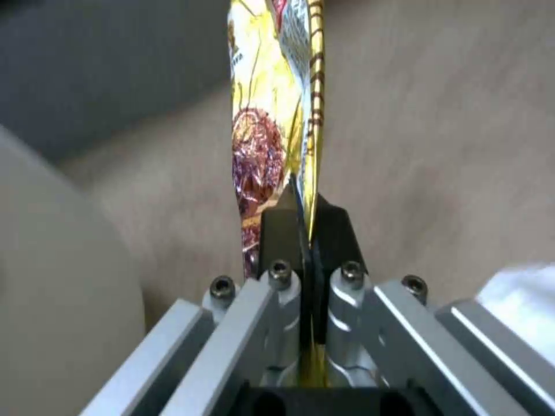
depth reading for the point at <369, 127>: 0.357 m.
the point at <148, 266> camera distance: 0.327 m.
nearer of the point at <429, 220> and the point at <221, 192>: The point at <429, 220>.
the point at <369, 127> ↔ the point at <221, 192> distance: 0.201 m.
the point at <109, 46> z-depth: 0.395 m.
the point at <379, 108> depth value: 0.376 m.
